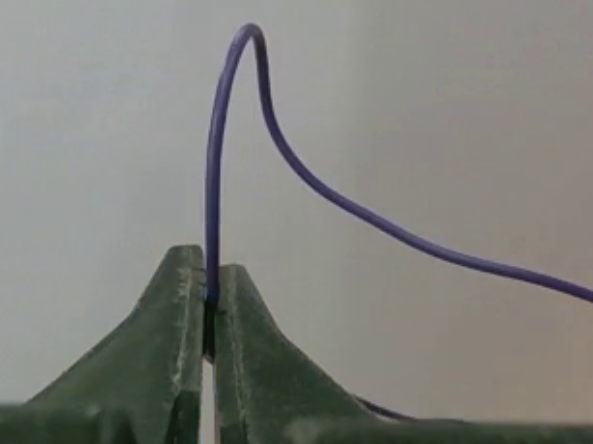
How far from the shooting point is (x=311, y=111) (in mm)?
716

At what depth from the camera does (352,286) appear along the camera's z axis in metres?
0.760

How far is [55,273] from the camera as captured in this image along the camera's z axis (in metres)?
0.648

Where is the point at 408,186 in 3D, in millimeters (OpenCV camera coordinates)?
(99, -33, 768)

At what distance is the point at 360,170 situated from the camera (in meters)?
0.744

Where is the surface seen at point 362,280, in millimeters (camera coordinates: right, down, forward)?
(56, 52, 763)

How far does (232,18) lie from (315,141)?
12.9 centimetres

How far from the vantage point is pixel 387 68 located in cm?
73.8

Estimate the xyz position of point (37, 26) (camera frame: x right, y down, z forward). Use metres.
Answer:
(-0.197, -0.149, 0.610)

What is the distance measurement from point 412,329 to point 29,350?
348 mm

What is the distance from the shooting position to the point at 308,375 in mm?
93

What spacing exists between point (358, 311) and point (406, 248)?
0.073 meters

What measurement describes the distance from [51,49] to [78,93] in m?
0.040

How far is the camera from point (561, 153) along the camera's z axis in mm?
831

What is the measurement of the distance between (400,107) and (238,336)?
26.14 inches

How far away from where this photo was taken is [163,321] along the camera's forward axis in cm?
10.9

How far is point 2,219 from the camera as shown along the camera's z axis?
2.050 ft

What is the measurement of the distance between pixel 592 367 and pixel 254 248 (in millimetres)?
399
